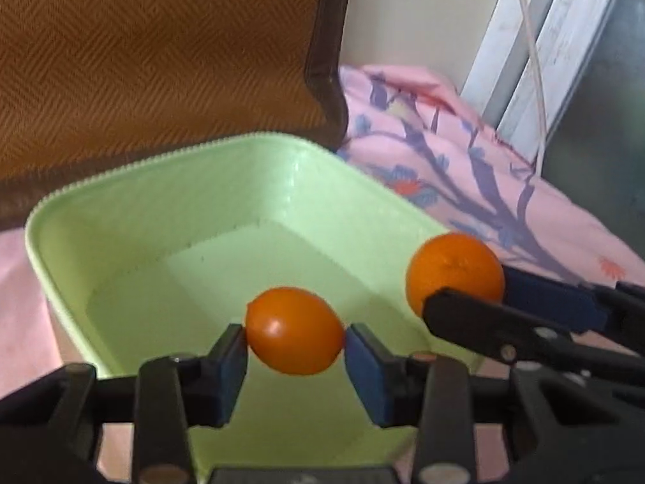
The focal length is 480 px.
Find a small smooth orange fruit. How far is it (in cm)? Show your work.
Location: (294, 329)
Opposite edges: (245, 328), (343, 334)
Size in the image = √((343 − 245)² + (334 − 328)²) = 98 px
True size ≈ 2.9 cm
Distance from the camera = focal length × true size ÷ size in the image = 480 × 2.9 ÷ 98 = 14.2 cm
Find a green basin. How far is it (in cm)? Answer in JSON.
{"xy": [72, 232], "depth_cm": 19.3}
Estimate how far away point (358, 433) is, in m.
0.19
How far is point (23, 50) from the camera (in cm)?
25.6
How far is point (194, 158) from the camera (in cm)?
23.9
